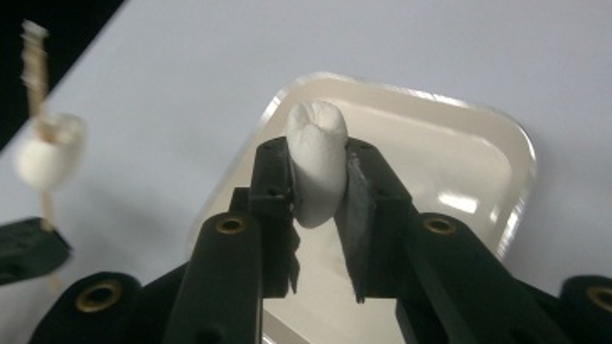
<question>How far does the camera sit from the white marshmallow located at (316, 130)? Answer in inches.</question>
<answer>I'd estimate 4 in.</answer>
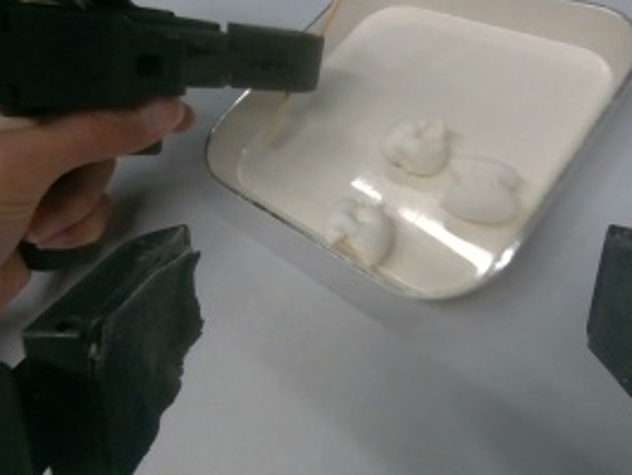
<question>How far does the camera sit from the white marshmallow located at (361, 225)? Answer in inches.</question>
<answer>I'd estimate 8 in.</answer>
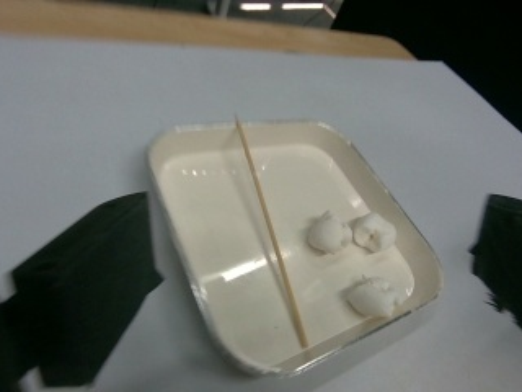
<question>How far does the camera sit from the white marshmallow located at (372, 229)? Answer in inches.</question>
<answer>I'd estimate 9 in.</answer>
